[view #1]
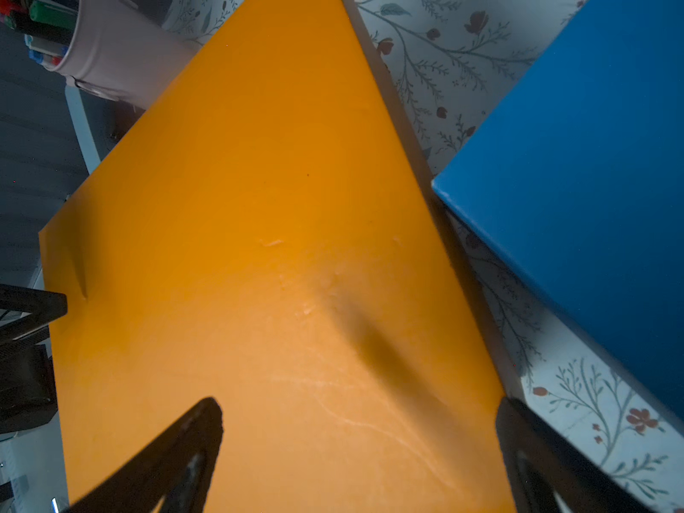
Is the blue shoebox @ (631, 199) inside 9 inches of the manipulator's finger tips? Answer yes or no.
yes
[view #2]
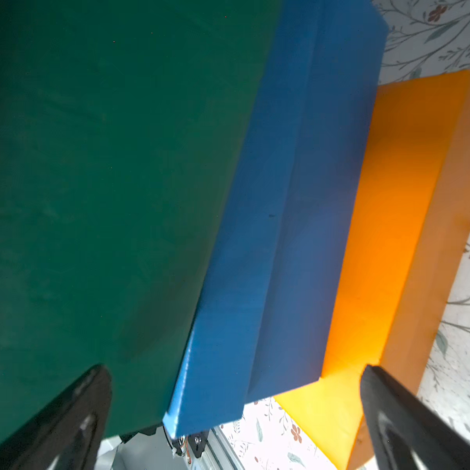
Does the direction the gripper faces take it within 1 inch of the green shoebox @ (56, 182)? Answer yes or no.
no
